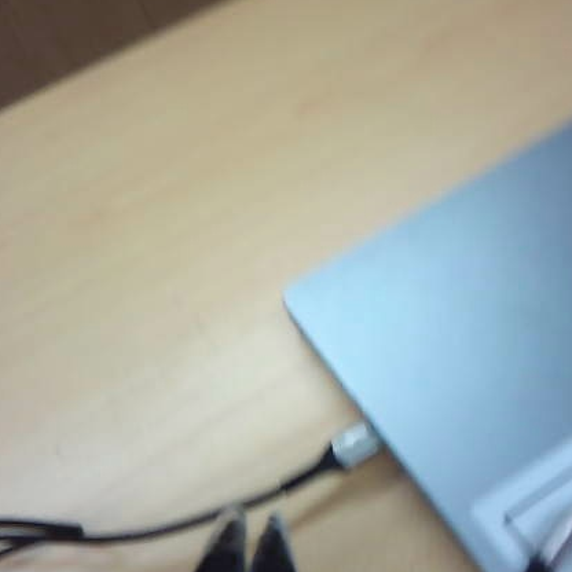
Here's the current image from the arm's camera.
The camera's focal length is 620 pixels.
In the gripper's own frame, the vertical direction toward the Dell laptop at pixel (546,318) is down.
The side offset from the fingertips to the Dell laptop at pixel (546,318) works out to 4 inches to the right.
